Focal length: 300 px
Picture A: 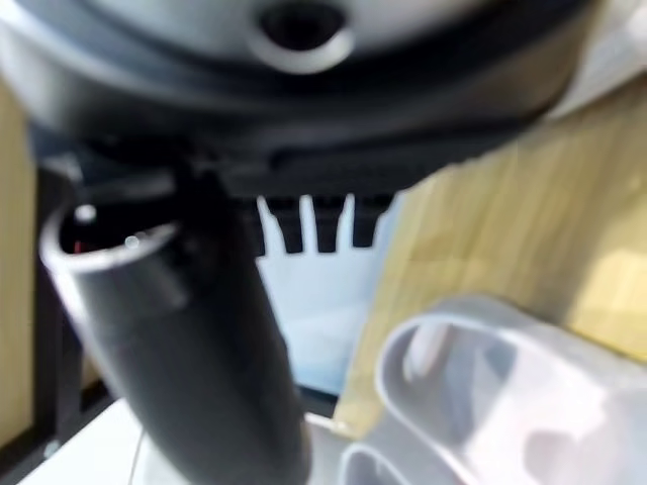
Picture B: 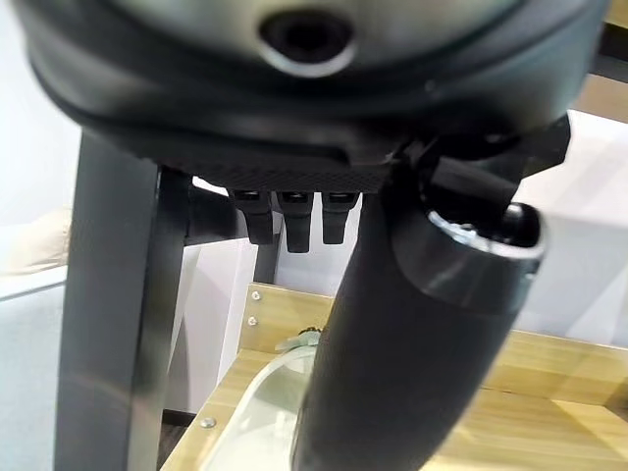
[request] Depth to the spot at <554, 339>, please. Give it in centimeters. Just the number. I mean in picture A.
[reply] 14.5
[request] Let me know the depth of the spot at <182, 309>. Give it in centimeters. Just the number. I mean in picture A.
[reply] 6.7
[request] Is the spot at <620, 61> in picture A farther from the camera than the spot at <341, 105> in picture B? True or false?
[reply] True.
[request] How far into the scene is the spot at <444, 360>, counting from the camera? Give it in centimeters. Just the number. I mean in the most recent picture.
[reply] 6.2
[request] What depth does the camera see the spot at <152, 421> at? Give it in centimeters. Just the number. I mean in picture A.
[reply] 7.6
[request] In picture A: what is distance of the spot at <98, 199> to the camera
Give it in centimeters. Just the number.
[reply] 5.9
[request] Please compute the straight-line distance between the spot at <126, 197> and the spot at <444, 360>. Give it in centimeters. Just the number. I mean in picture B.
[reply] 10.3
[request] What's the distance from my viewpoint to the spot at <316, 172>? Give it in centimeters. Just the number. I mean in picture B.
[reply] 6.5
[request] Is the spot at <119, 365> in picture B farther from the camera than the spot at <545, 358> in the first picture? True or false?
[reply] False.
